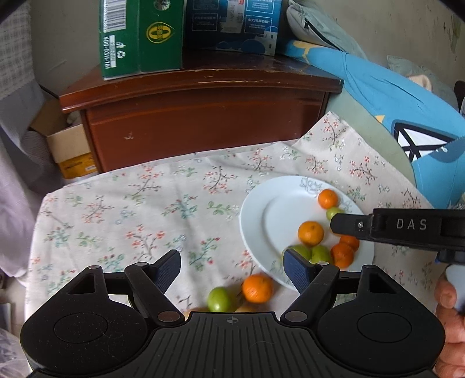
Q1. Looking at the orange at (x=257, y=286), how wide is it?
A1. 3.3 centimetres

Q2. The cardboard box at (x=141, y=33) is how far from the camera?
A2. 19.6 centimetres

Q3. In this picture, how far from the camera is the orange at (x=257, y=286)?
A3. 21.4 centimetres

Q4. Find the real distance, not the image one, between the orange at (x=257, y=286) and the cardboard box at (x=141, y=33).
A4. 33.4 centimetres

